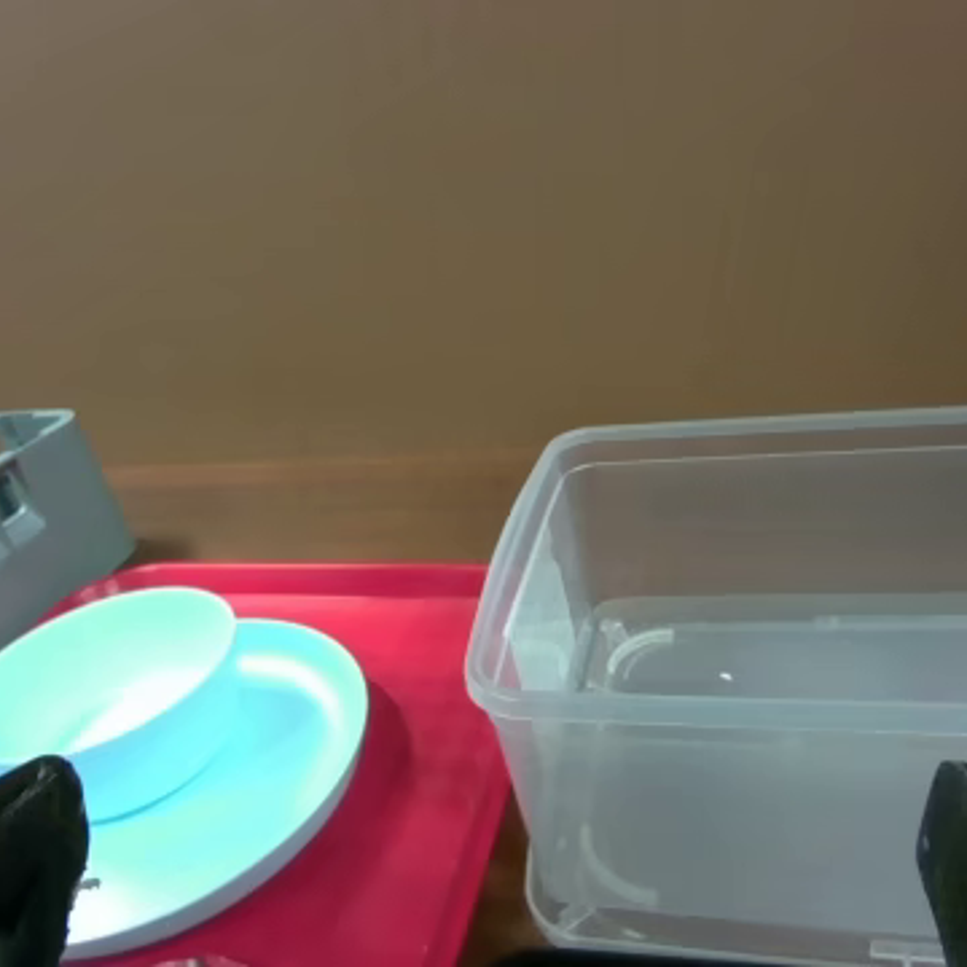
how far the red tray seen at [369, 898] from gripper fingers
Answer: 23.9 cm
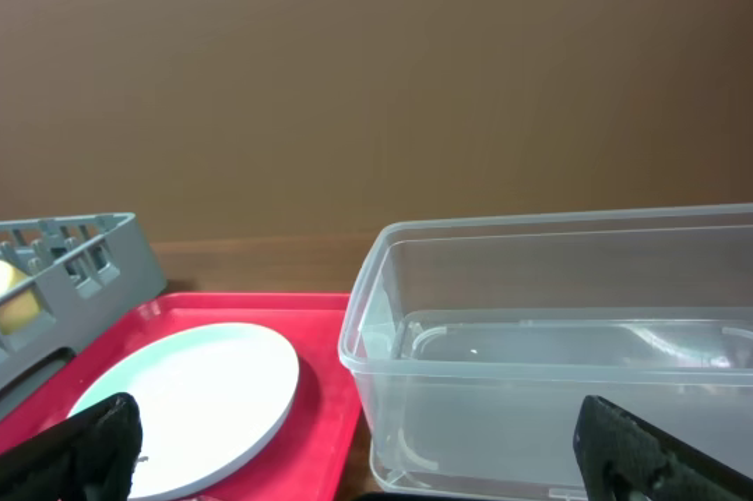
how far the red tray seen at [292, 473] from gripper fingers
Answer: 23.4 cm
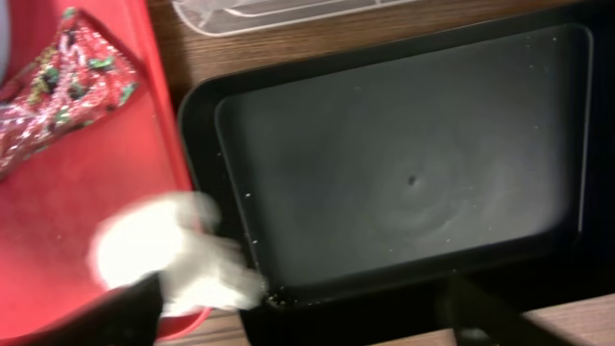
how far the black tray seen at [408, 154] from gripper fingers
Answer: 14.9 cm
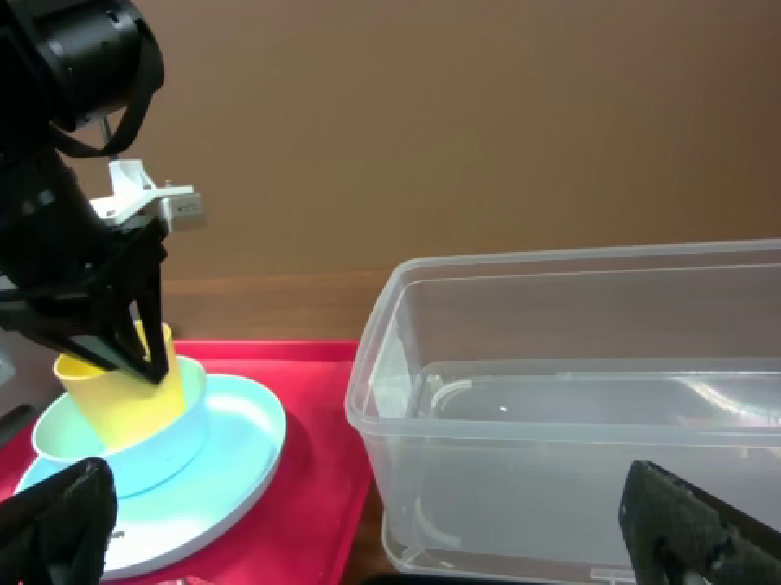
how far the yellow cup from gripper fingers
Answer: 30.2 cm
